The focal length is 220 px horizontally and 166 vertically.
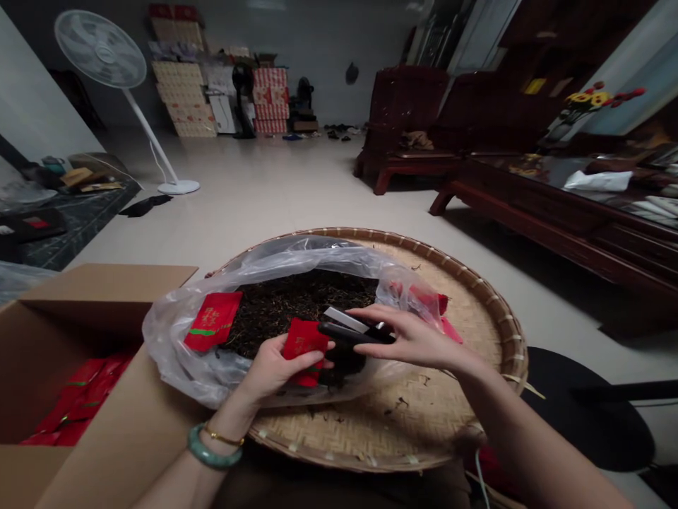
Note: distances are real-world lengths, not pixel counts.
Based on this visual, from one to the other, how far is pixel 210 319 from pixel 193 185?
2.023 metres

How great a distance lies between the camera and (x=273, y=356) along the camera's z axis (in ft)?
0.920

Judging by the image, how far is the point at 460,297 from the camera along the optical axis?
24.11 inches

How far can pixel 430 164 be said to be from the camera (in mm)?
1986

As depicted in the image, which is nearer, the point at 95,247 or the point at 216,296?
the point at 216,296

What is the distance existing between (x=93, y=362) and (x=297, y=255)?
34.15 inches

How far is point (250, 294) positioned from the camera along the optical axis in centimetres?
42.7

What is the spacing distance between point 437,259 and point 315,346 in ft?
1.698

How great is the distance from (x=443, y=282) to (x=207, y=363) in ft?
1.986

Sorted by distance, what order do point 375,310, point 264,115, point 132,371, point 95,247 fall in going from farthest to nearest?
point 264,115 > point 95,247 > point 132,371 > point 375,310

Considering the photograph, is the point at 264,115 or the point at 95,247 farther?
the point at 264,115

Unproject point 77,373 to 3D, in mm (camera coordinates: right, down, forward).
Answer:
(-798, 482, 577)

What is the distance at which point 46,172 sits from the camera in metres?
1.258

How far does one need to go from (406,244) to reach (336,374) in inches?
20.72

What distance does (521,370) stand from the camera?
407 millimetres

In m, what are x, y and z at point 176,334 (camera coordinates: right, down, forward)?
(-0.273, 0.179, 0.338)

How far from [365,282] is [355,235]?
315mm

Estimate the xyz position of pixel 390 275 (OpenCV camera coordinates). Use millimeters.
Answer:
(107, 61, 488)

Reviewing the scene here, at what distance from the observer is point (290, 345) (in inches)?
11.21

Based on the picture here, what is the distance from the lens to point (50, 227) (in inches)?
38.82

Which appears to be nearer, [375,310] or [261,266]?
[375,310]

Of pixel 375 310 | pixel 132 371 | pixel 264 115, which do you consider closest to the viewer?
pixel 375 310

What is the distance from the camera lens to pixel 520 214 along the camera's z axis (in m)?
1.339
